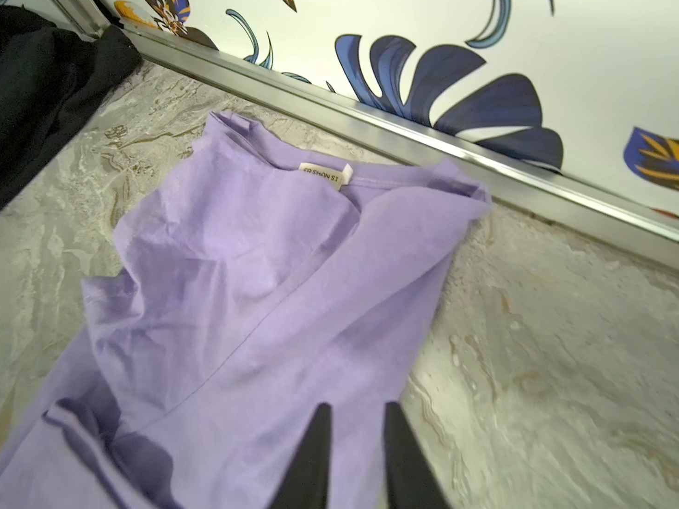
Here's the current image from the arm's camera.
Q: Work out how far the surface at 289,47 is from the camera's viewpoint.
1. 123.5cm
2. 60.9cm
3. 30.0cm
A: 3.
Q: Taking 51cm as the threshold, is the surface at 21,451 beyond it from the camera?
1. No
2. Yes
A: 1.
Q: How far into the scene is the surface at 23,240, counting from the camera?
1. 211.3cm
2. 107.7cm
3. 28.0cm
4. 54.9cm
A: 3.
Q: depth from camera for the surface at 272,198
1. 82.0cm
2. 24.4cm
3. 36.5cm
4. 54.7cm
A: 2.
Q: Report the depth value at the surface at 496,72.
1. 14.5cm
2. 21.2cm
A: 2.
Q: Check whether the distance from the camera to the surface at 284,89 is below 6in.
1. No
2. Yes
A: 1.
